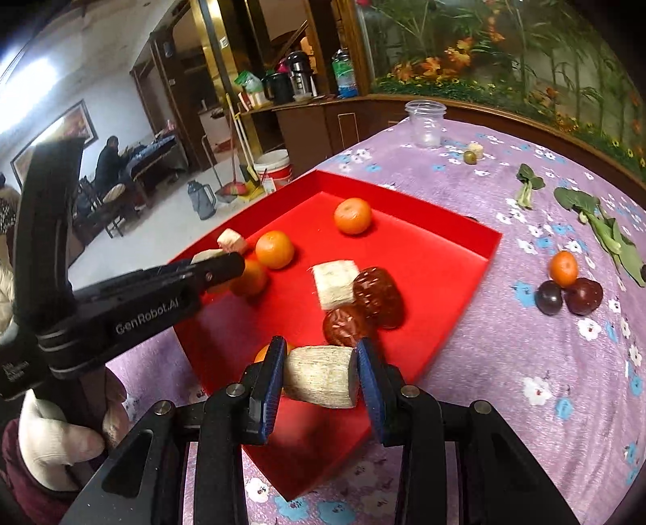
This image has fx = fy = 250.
Q1. If the camera swivels sideways, in which direction, left or right, does the purple cloth near (496, 347) get centred before it is lost?
A: left
B: right
A1. B

Q2. With the gripper at the image centre, which of its sides is more likely to bump the red tray near (436, 254), right or left?
A: left
B: right
A2. B

